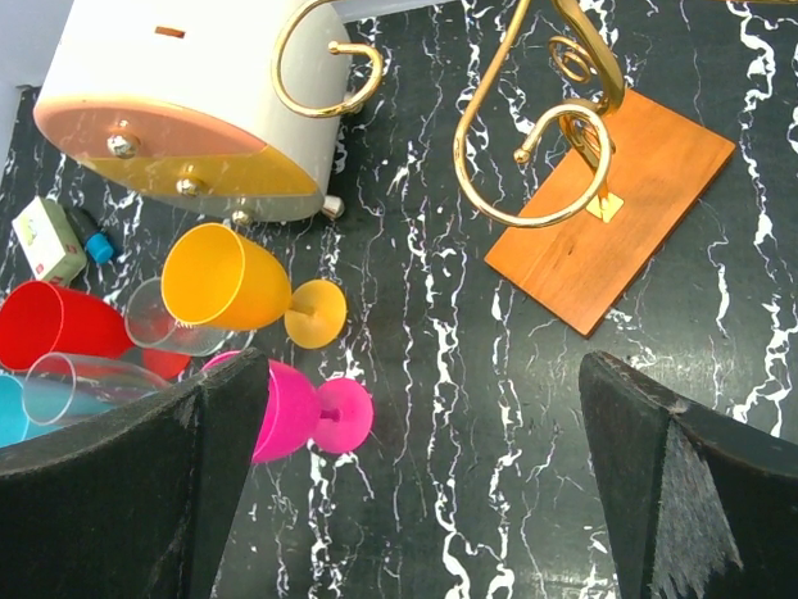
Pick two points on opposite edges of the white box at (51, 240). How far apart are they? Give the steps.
True size ≈ 6.4 cm
Edges: (26, 253), (72, 231)
Size in pixels = sqrt((72 - 26)^2 + (253 - 231)^2) = 51 px
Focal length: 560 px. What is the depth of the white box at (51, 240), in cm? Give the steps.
Distance from the camera = focal length * true size / size in pixels = 560 * 6.4 / 51 = 70.3 cm
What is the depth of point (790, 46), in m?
0.502
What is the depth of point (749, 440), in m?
0.084
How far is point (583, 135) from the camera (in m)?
0.413
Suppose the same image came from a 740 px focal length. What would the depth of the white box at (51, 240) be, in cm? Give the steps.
Distance from the camera = focal length * true size / size in pixels = 740 * 6.4 / 51 = 92.9 cm
